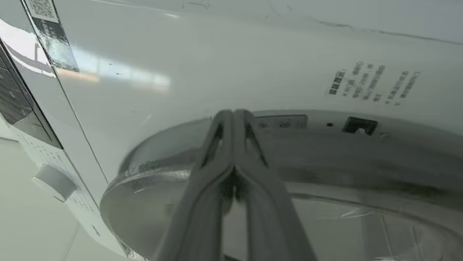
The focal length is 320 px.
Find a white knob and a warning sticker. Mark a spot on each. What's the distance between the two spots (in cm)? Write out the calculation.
White knob: pixel (49, 178), depth ≈ 40.4 cm
Warning sticker: pixel (375, 83), depth ≈ 19.1 cm
Difference in the image plane ≈ 33.6 cm
Depth difference = 40.4 - 19.1 = 21.3 cm
Total distance = √(difference in the image plane² + depth difference²) = √(33.6² + 21.3²) = 39.8 cm
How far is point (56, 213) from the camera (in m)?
1.32
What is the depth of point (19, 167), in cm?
149.3
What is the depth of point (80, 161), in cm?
34.8
